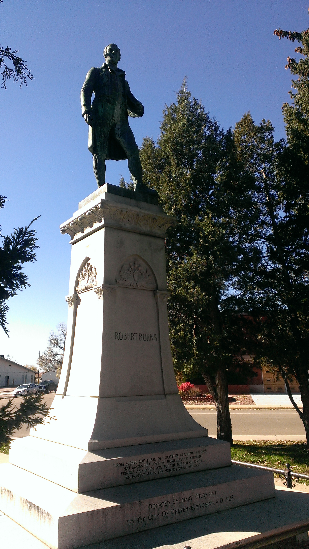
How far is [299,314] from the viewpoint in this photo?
13188 mm

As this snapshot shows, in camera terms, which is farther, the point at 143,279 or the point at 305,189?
the point at 305,189

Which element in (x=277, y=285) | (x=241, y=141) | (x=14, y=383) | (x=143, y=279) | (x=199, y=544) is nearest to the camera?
(x=199, y=544)

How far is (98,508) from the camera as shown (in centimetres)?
390

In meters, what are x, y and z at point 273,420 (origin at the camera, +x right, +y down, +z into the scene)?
(6.48, 7.92, 21.44)

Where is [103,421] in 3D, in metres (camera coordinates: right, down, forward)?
(-0.63, 1.82, 4.88)

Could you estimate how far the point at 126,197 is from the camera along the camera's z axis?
623 centimetres

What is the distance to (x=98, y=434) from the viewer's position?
473 cm

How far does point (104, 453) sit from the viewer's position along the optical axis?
456 cm

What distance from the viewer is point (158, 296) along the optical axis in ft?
20.1

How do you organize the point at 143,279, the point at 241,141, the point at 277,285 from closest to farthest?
the point at 143,279, the point at 277,285, the point at 241,141

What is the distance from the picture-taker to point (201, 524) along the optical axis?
169 inches

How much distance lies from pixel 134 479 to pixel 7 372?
75.2 metres

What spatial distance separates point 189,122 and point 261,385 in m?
28.8

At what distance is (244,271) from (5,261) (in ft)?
35.1

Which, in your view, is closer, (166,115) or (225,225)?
(225,225)

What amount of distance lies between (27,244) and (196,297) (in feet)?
29.3

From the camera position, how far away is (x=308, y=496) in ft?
18.1

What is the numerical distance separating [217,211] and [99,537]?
37.1ft

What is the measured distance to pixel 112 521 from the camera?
3.94m

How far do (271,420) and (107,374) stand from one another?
61.7 feet

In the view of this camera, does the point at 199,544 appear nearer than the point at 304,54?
Yes

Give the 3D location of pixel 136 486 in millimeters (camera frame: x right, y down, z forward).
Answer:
(-204, 2406, 4488)
